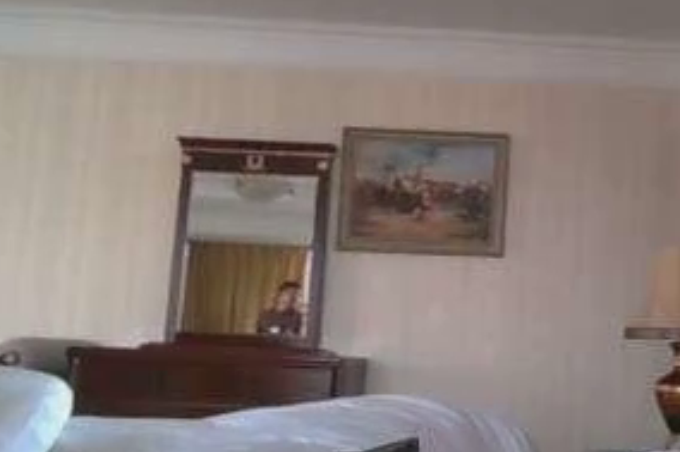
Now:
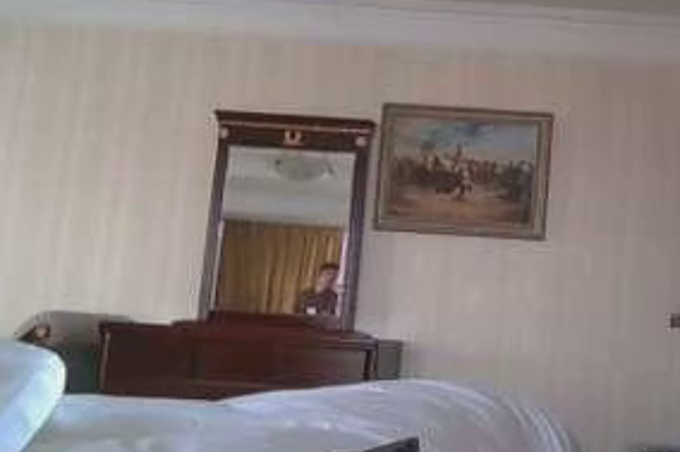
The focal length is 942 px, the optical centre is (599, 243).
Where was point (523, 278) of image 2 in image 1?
[483, 294]
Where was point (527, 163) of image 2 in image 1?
[485, 183]
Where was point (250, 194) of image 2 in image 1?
[213, 217]
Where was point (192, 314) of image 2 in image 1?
[159, 336]
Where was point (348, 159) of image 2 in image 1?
[310, 181]
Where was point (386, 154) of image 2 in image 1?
[348, 176]
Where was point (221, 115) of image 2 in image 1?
[184, 142]
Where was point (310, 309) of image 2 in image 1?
[272, 329]
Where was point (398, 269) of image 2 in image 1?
[361, 288]
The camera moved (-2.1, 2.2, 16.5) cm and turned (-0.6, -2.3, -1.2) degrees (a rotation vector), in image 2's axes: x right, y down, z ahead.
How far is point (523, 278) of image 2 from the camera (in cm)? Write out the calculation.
Match in image 1: (483, 294)
Lens distortion: small
With the camera's turn undone = (483, 294) rotated by (0.6, 2.3, 1.2) degrees = (520, 282)
Parallax in y = 282 - 278 = 4 px, too small to triangulate
Estimated depth ≈ 436.3 cm
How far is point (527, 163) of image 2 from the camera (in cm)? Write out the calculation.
Match in image 1: (485, 183)
Lens distortion: small
With the camera's turn undone = (485, 183) rotated by (0.6, 2.3, 1.2) degrees = (525, 171)
Parallax in y = 171 - 163 = 8 px, too small to triangulate
Estimated depth ≈ 442.1 cm
